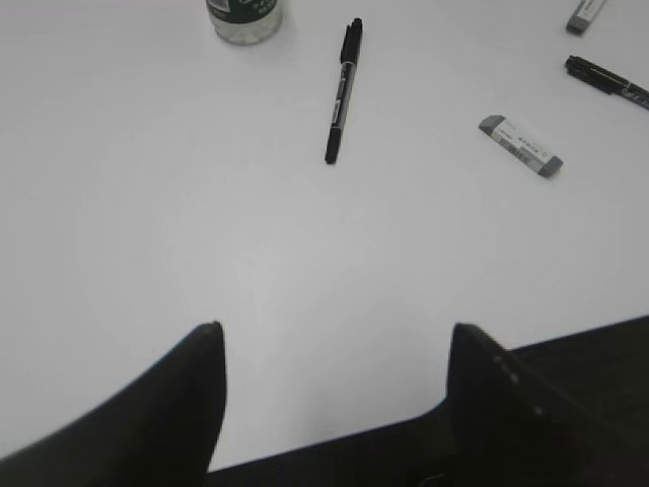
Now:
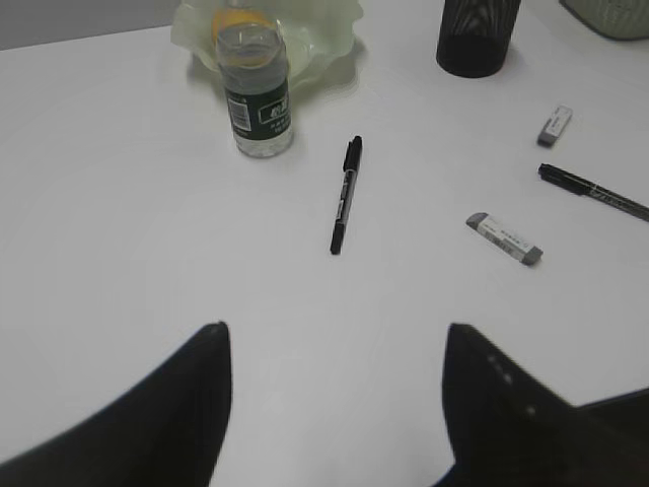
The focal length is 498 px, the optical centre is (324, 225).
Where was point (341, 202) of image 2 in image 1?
[337, 102]
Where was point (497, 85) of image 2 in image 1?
out of view
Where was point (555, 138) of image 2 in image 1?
[587, 23]
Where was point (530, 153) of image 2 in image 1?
[557, 42]
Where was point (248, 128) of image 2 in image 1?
[227, 8]
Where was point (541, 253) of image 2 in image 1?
[561, 163]
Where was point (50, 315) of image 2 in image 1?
[14, 232]
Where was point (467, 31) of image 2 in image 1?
out of view
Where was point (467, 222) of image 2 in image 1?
[481, 127]
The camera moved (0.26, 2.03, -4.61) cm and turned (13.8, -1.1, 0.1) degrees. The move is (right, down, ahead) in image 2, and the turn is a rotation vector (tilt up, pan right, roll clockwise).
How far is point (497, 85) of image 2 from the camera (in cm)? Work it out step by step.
Same point in image 1: out of view, so can't triangulate
Depth ≈ 55.2 cm
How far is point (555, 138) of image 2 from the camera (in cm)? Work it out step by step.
Same point in image 1: (587, 23)
Lens distortion: small
With the camera's turn undone = (587, 23) rotated by (-13.8, 1.1, -0.1) degrees = (582, 151)
Parallax in x = 582 − 555 = 27 px
Pixels from centre = 582 − 324 = 258 px
Depth = (focal length × move right − pixels from centre × move ahead) ÷ parallax = (498 × 0.26 − 258 × (-4.61)) ÷ 27 = (129.48 − (-1189.38)) ÷ 27 = 1318.86 ÷ 27 = 48.8 cm
